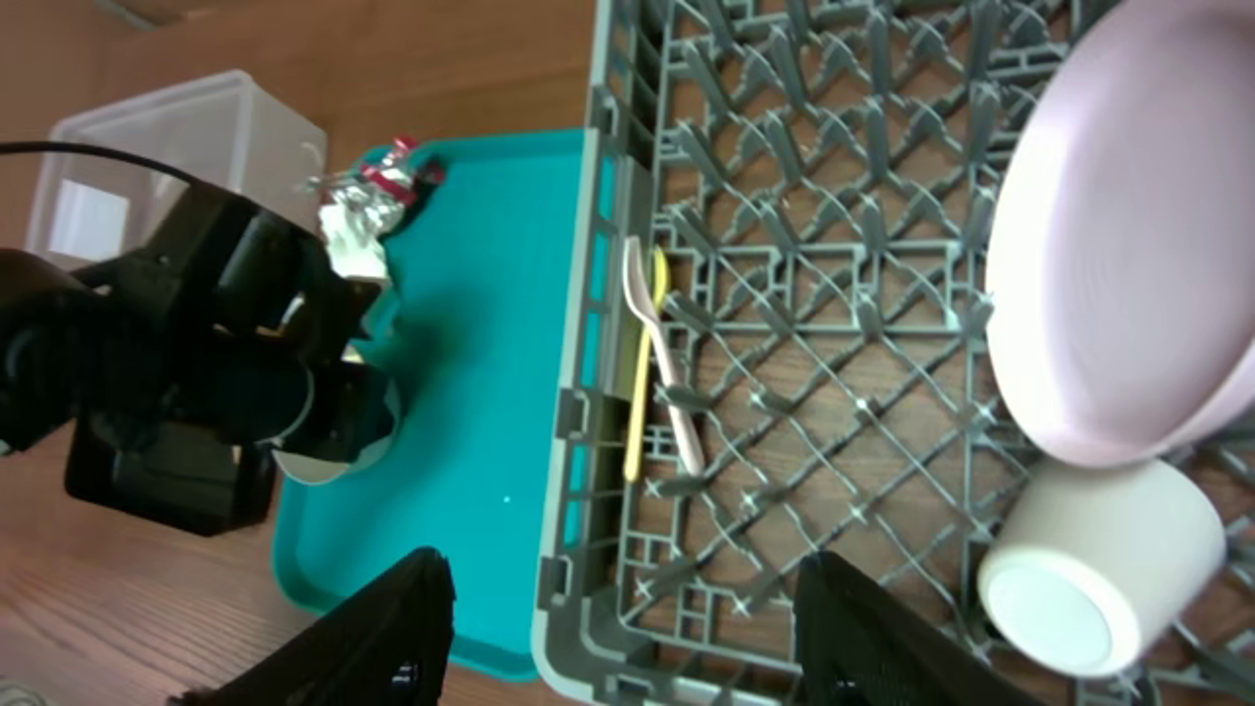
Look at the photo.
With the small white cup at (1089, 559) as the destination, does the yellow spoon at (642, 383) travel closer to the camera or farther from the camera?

closer

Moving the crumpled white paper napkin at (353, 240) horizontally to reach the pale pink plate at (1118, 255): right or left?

right

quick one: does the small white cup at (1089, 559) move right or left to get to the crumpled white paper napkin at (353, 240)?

left

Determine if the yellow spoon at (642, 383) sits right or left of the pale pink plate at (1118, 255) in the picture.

left

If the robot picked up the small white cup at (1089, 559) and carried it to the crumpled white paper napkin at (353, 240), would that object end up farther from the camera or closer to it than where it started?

farther

